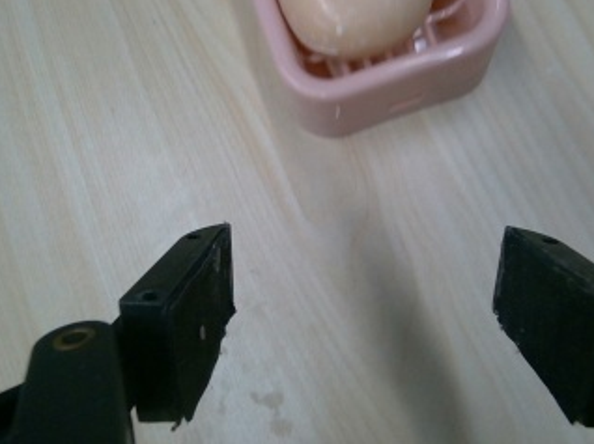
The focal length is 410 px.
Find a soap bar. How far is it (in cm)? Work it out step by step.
Location: (348, 28)
Edge pixels: (290, 27), (417, 27)
Apparent size = 417 − 290 = 127 px
True size ≈ 4.5 cm
Distance from the camera = focal length × true size ÷ apparent size = 410 × 4.5 ÷ 127 = 14.5 cm
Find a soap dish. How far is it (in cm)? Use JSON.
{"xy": [342, 94], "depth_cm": 13.9}
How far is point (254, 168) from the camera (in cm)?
17.2
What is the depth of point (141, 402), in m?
0.07
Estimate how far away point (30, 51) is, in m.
0.19
